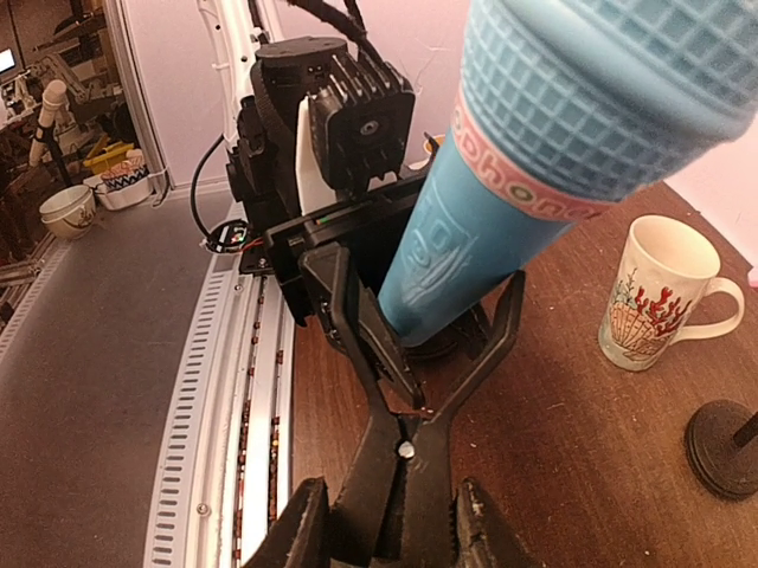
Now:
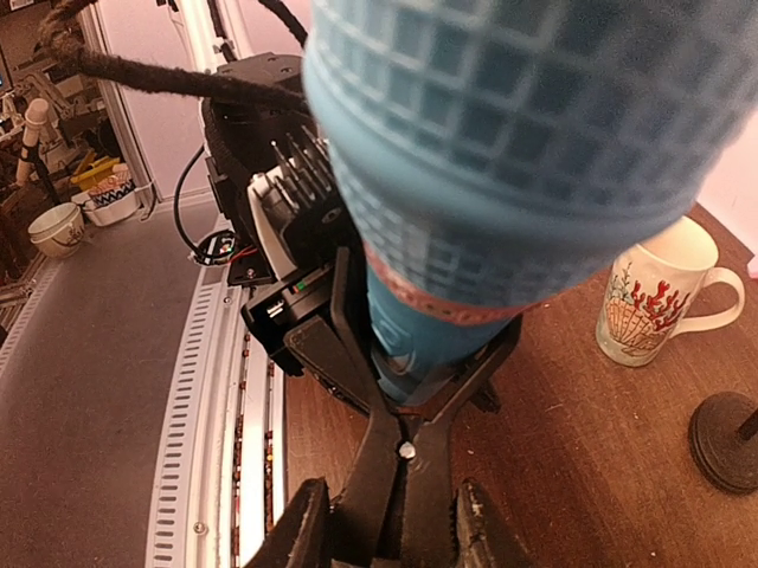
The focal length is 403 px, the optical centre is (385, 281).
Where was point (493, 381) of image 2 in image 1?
[497, 378]
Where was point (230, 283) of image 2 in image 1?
[241, 271]
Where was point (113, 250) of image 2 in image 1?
[124, 234]
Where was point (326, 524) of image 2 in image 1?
on the gripper
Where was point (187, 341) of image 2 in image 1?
[197, 326]
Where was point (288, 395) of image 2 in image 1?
[296, 383]
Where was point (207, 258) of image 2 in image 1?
[219, 246]
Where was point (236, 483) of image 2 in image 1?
[241, 466]
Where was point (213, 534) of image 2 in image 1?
[216, 516]
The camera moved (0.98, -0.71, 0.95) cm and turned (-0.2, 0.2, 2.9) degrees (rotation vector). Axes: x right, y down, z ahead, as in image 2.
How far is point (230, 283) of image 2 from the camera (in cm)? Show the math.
In image 1: (241, 271)
Lens distortion: too large to triangulate
Depth ≈ 48.4 cm
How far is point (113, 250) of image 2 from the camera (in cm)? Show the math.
In image 1: (124, 234)
Lens distortion: too large to triangulate
Depth ≈ 58.8 cm
